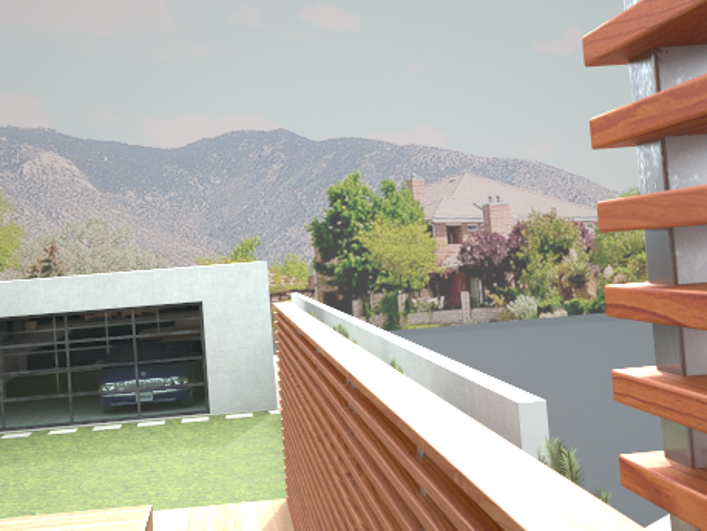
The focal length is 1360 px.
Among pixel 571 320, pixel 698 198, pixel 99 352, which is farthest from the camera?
pixel 571 320

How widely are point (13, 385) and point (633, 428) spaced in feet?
37.3

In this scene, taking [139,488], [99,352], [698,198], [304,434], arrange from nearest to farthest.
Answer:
[698,198], [304,434], [139,488], [99,352]

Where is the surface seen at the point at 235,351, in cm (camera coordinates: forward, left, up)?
(2598, 223, -160)

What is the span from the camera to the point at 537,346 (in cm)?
4233

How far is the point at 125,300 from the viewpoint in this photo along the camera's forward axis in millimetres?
25781

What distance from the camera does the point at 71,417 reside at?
84.7 feet

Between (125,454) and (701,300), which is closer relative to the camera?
(701,300)

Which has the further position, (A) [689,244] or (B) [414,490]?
(B) [414,490]

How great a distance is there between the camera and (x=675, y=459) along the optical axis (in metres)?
1.33

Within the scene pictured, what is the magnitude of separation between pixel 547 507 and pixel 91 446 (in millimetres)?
21038

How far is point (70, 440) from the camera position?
23564mm

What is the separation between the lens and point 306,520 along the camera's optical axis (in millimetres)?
8864

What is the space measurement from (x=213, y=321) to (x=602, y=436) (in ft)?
25.2

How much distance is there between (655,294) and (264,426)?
2234 cm

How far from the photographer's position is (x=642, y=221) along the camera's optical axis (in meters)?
1.25

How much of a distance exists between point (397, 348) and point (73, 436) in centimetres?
1089

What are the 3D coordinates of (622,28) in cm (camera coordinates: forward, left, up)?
(125, -25, 22)

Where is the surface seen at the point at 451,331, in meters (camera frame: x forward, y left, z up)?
(53.18, -3.80, -2.51)

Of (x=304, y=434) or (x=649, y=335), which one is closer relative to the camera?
(x=304, y=434)

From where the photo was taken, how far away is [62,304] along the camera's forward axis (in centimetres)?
2569

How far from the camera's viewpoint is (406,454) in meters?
3.25

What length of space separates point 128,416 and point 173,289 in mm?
2508
